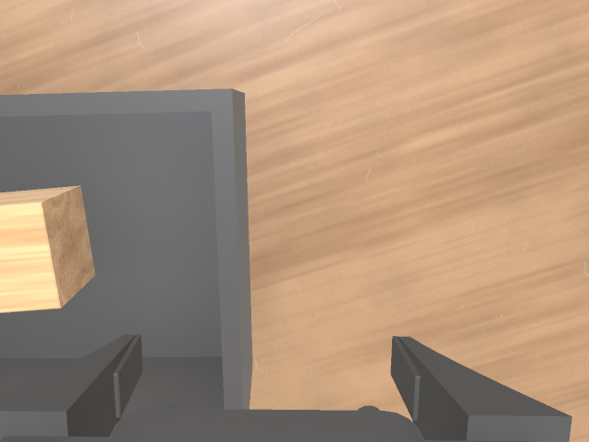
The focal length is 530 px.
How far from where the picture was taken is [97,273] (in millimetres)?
231

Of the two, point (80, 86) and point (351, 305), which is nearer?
point (80, 86)

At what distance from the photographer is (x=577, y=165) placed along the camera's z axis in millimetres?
232

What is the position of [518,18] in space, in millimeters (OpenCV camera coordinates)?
(89, -80, 219)

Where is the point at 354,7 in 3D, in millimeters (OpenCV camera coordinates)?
(24, -85, 215)

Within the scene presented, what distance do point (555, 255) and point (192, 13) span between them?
18.5 cm

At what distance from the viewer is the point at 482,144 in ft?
0.751

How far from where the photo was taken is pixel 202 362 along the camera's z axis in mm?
237

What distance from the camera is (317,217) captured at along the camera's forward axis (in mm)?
233

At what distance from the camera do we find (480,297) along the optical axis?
0.244 metres

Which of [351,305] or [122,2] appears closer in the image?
[122,2]

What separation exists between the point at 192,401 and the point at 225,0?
160 mm

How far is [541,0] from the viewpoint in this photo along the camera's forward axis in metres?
0.218

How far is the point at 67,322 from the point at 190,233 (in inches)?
2.80

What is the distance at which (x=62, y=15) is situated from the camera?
211 millimetres

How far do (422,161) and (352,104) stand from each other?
0.038 meters
